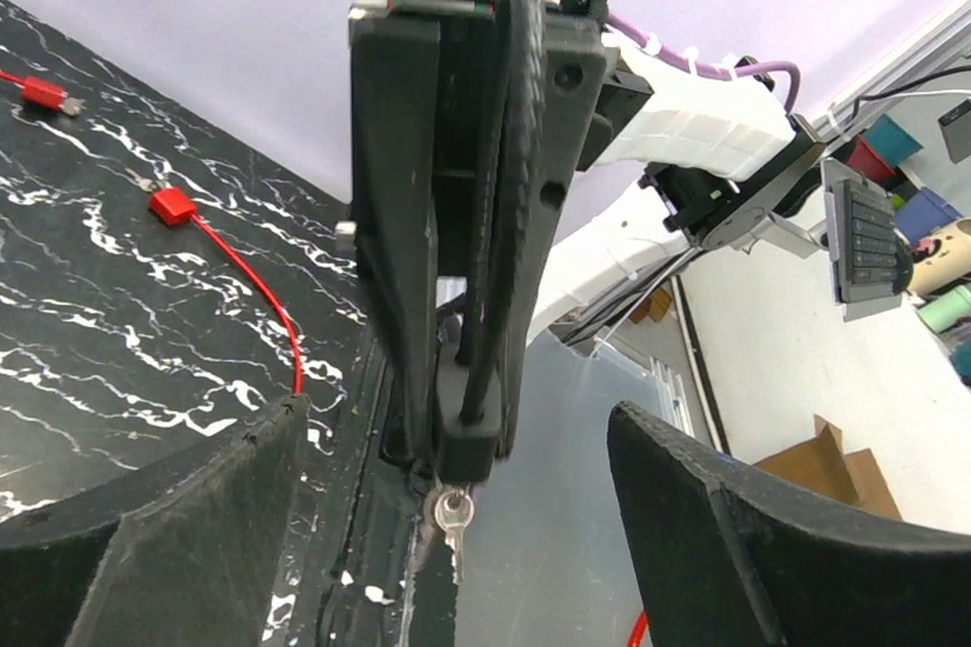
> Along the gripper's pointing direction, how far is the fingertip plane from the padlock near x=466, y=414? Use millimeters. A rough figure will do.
7 mm.
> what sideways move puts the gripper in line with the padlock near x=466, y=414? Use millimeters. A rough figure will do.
3 mm to the right.
